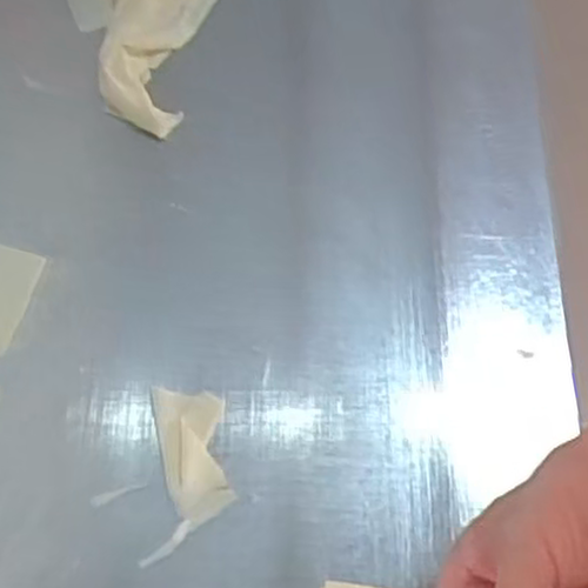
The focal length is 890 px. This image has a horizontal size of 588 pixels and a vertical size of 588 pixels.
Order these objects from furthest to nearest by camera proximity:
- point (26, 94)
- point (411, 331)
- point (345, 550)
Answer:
point (26, 94) > point (411, 331) > point (345, 550)

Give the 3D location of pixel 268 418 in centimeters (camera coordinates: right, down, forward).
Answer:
(-1.6, 8.1, 58.7)

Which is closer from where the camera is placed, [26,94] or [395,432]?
[395,432]

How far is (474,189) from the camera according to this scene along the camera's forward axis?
0.658 metres

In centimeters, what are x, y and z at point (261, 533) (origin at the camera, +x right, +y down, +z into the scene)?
(-2.0, 14.9, 56.2)

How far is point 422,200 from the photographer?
25.56 inches

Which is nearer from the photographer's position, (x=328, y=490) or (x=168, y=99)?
(x=328, y=490)

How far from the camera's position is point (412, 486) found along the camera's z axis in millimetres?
573

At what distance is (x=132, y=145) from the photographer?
66.0 centimetres

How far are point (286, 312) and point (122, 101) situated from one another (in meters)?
0.205

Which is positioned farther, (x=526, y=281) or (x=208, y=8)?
(x=208, y=8)

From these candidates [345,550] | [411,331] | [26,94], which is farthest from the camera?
[26,94]

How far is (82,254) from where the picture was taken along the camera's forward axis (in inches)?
25.05

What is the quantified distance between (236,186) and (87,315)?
0.461 ft

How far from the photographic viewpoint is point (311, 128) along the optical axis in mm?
668

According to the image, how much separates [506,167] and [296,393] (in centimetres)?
24.3

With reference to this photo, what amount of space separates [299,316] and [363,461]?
10.7cm

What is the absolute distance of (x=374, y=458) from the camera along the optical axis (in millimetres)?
579

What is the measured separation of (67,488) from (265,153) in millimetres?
273

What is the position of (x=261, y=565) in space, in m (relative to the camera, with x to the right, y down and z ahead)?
(-0.020, 0.167, 0.555)

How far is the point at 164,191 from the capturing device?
2.130 feet

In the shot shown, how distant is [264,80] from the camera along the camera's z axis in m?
0.681

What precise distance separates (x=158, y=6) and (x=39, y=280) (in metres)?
0.242
